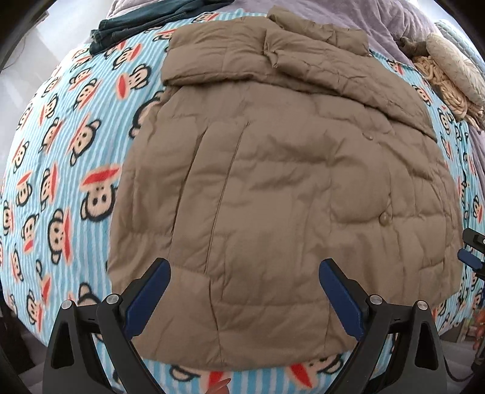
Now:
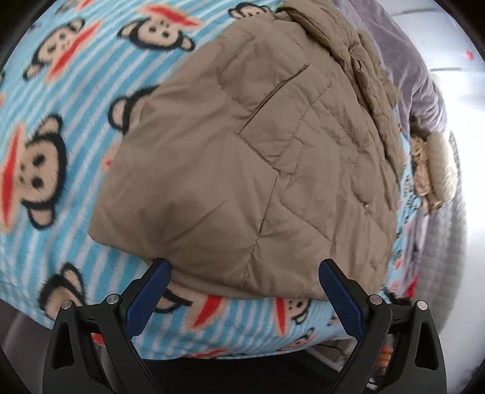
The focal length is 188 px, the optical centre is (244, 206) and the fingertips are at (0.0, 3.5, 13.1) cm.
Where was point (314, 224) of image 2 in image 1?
[275, 302]
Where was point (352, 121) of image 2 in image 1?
[292, 143]
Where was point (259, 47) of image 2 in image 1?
[141, 178]
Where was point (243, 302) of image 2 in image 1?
[246, 372]
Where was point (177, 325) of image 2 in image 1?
[196, 390]
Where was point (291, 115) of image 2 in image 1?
[202, 214]
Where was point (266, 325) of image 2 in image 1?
[281, 384]
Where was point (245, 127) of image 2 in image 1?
[170, 253]
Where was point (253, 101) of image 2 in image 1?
[167, 227]
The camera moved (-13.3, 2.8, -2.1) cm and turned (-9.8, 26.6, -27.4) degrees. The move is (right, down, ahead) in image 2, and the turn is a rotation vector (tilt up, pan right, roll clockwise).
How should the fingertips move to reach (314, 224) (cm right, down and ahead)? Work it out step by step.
Match in image 1: (275, 302)
Lens distortion: large, but it has little effect on this depth
Corrected for the turn = (275, 302) rotated by (9.8, -26.6, 27.4) degrees = (148, 254)
Shift in x = 148 - 314 = -166 px
Pixels from centre = 148 - 244 = -96 px
Depth = (focal length × move right - pixels from centre × move ahead) / shift = (188 × (-13.3) - (-96) × (-2.1)) / (-166) = (-2500.4 - 201.6) / (-166) = -2702 / (-166) = 16.3 cm
Right of the camera ≈ 6.5 cm
Down from the camera ≈ 1.7 cm
From the fingertips = (right, down, depth) - fingertips = (6.5, 1.7, 16.3) - (0.0, 3.5, 13.1) = (6.5, -1.8, 3.2) cm
Would closing now pinch that exact spot? no
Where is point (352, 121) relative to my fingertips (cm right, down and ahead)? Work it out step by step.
Match in image 1: (292, 143)
Lens distortion: too large to triangulate
Depth ≈ 18.7 cm
Right of the camera ≈ 13.4 cm
Down from the camera ≈ -10.5 cm
From the fingertips = (right, down, depth) - fingertips = (13.4, -10.5, 18.7) - (0.0, 3.5, 13.1) = (13.4, -14.0, 5.6) cm
Would closing now pinch that exact spot? no
